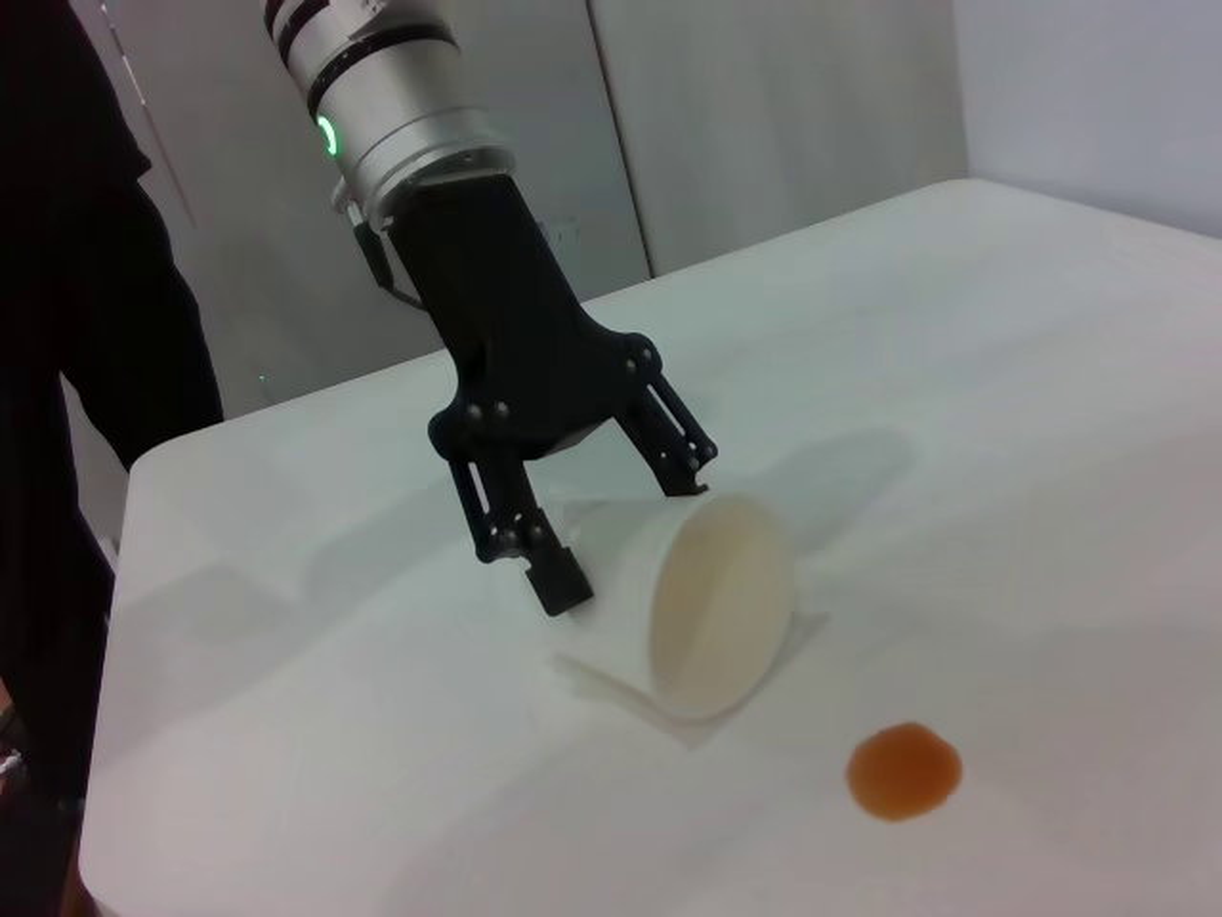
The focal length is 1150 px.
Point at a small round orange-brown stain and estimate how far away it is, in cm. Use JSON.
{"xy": [902, 770], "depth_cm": 33.9}
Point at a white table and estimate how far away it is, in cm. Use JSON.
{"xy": [1070, 365], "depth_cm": 54.5}
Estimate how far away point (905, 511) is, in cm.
46.3
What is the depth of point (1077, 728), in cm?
33.9
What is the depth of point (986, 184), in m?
0.82
